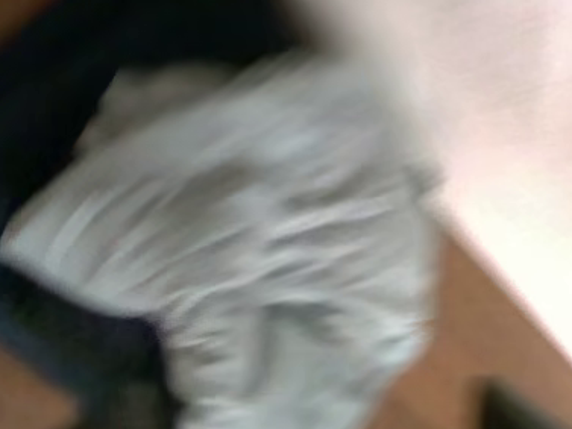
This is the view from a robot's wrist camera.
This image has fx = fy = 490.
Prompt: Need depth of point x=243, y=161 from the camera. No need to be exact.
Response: 235 mm

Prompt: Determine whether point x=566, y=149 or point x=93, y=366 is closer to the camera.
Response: point x=93, y=366

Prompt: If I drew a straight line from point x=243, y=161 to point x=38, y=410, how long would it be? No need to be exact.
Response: 178 mm

